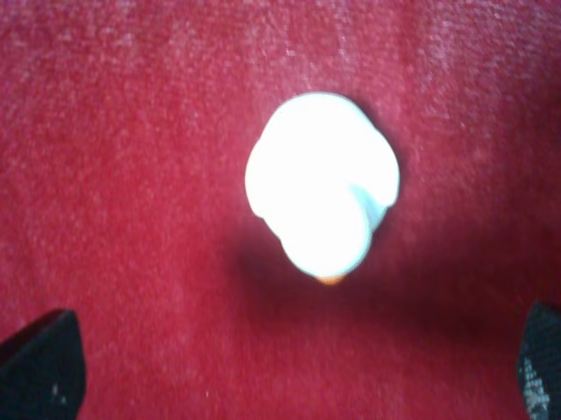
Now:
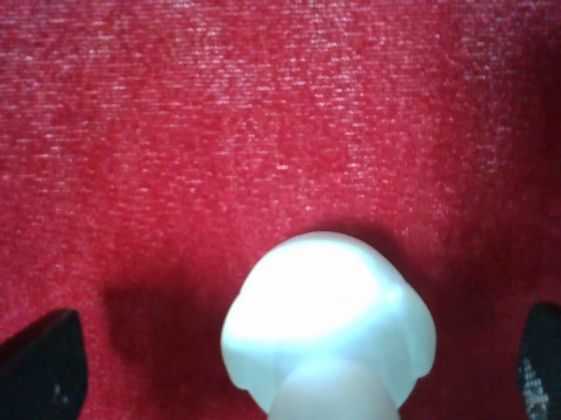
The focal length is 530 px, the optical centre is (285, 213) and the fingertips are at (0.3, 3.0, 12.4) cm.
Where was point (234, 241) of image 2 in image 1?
[254, 112]
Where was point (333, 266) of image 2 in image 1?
[326, 112]
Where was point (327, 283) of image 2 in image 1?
[322, 124]
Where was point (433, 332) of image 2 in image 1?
[398, 171]
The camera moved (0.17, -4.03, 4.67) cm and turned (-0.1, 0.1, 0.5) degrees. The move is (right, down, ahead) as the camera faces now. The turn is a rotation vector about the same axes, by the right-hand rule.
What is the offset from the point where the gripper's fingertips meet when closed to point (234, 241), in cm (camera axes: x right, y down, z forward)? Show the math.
In image 1: (254, 112)
Lens distortion: small
With the camera's turn undone = (254, 112) rotated by (0.1, -0.1, -0.5) degrees = (252, 111)
Disparity in y = 111 - 241 = -130 px
Pixels from centre = 111 - 213 = -102 px
Depth = (focal length * move down - pixels from centre * move ahead) / disparity = (530 * (-4.03) - (-102) * 4.67) / (-130) = (-2135.9 - (-476.34)) / (-130) = -1659.56 / (-130) = 12.8 cm
Right of the camera = (x - centre x) * depth / focal length = (234 - 285) * 12.8 / 530 = -1.2 cm
Down from the camera = (y - centre y) * depth / focal length = (241 - 213) * 12.8 / 530 = 0.7 cm
Offset = (right, down, depth) - fingertips = (-1.2, 0.7, 12.8) - (0.3, 3.0, 12.4) = (-1.5, -2.3, 0.4) cm
Would the fingertips close on that exact spot? no
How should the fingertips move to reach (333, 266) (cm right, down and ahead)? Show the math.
In image 1: (326, 112)
Lens distortion: small
With the camera's turn undone = (326, 112) rotated by (0.1, -0.1, -0.5) degrees = (324, 111)
Disparity in y = 111 - 266 = -155 px
Pixels from centre = 111 - 213 = -102 px
Depth = (focal length * move down - pixels from centre * move ahead) / disparity = (530 * (-4.03) - (-102) * 4.67) / (-155) = (-2135.9 - (-476.34)) / (-155) = -1659.56 / (-155) = 10.7 cm
Right of the camera = (x - centre x) * depth / focal length = (333 - 285) * 10.7 / 530 = 1.0 cm
Down from the camera = (y - centre y) * depth / focal length = (266 - 213) * 10.7 / 530 = 1.1 cm
Offset = (right, down, depth) - fingertips = (1.0, 1.1, 10.7) - (0.3, 3.0, 12.4) = (0.7, -1.9, -1.7) cm
Would the fingertips close on that exact spot? no
